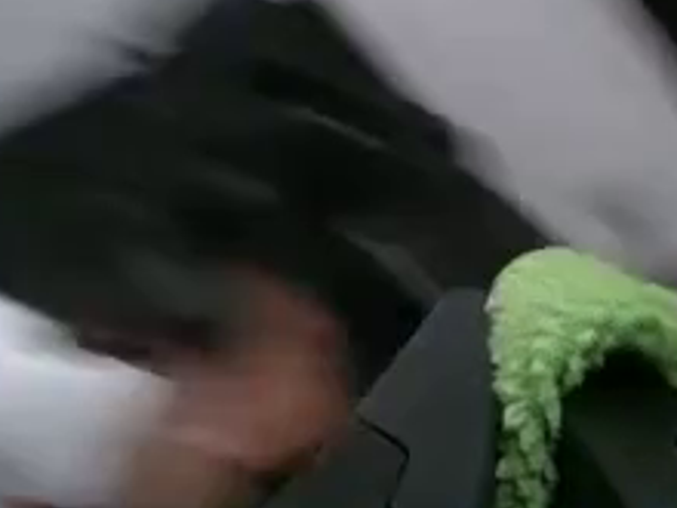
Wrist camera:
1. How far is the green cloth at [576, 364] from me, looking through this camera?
0.082 metres.
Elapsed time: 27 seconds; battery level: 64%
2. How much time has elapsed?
27 seconds have elapsed.
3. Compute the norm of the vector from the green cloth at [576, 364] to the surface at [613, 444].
0.012 metres.
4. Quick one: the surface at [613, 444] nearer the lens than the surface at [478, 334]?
Yep.
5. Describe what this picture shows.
A blurry close-up shows a dark object, a skin-toned shape that looks like a hand, and a fuzzy bright green material beside a dark grey piece, with pale areas behind.
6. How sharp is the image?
Mostly motion-blurred
